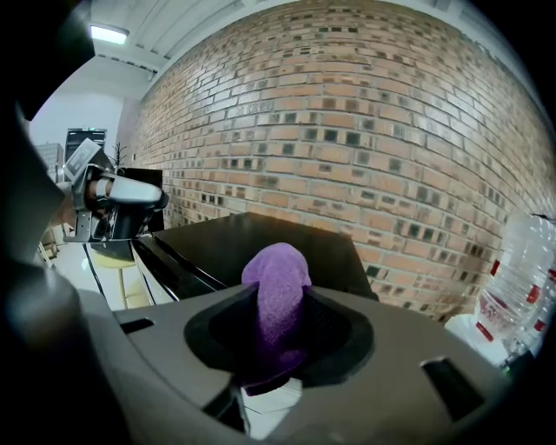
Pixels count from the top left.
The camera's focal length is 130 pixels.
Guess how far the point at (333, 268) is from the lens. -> Roughly 22.0cm.
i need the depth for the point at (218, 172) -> Maybe 58.0cm.
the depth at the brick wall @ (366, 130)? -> The depth is 32.7cm.
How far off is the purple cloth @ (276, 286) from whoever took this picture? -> Looks like 7.3cm.
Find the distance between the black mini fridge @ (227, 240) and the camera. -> Approximately 26.4cm.
